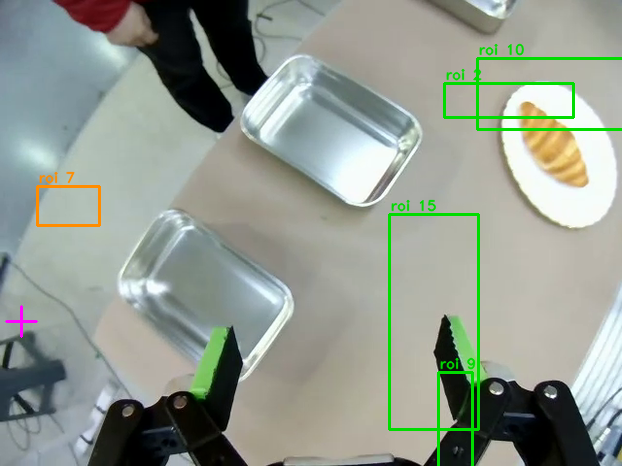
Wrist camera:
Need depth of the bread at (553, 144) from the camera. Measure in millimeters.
376 millimeters.
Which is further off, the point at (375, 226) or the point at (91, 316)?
The point at (91, 316).
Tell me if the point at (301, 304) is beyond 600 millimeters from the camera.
No.
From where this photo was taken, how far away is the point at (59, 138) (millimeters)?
1414 millimeters.
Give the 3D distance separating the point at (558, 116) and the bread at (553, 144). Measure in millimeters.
85 millimeters.
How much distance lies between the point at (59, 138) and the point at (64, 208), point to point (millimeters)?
384 millimeters.
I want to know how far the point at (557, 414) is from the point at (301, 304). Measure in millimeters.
345 millimeters.
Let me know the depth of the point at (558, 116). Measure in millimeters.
413 millimeters.
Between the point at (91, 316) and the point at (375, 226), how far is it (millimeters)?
1413 millimeters.
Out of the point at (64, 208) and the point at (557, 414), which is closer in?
The point at (557, 414).
